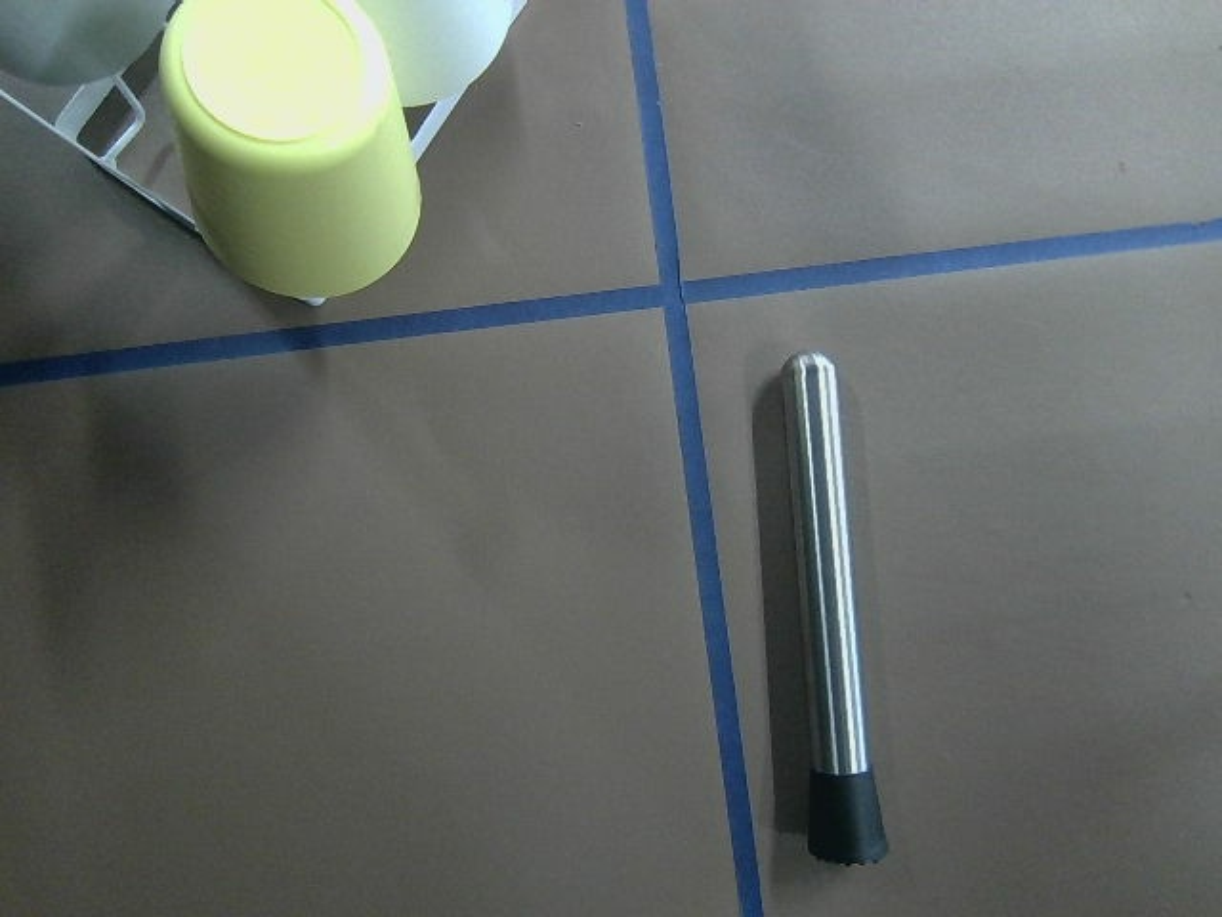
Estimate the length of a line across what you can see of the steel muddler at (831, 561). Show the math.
Actual size: about 20.6 cm
Edge pixels: (820, 354), (848, 864)
Size in pixels = sqrt((848 - 820)^2 + (864 - 354)^2) = 511 px
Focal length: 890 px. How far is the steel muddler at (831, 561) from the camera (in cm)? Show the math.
Distance from the camera = focal length * actual size / size in pixels = 890 * 20.6 / 511 = 35.9 cm
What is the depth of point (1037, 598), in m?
0.38
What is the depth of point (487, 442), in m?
0.38
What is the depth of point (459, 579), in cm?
37.7
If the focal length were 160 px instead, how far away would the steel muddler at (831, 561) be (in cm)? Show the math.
Distance from the camera = focal length * actual size / size in pixels = 160 * 20.6 / 511 = 6.5 cm
